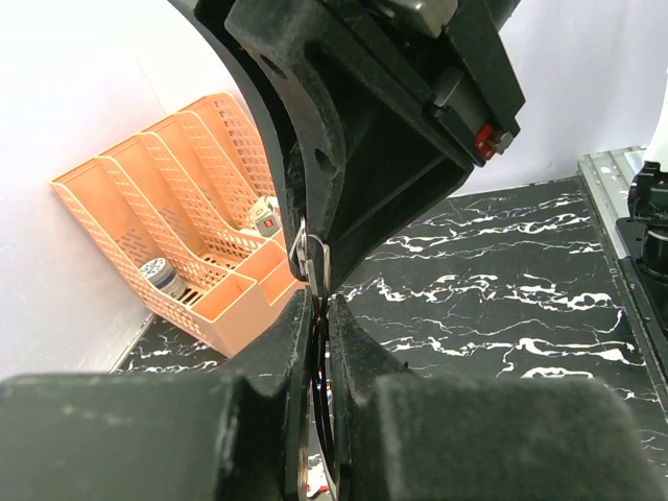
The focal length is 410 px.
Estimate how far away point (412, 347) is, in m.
0.492
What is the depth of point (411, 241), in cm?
65.8
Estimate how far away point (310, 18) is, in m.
0.074
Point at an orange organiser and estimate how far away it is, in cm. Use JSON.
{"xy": [147, 208], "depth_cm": 66.9}
